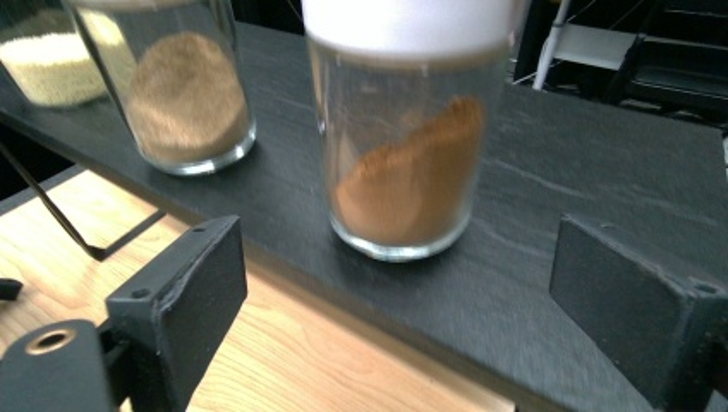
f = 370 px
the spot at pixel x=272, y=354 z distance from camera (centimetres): 32
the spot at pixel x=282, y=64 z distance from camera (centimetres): 31
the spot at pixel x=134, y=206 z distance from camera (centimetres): 47
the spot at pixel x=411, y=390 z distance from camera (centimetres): 29
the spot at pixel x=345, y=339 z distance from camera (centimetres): 33
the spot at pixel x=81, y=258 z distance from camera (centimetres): 41
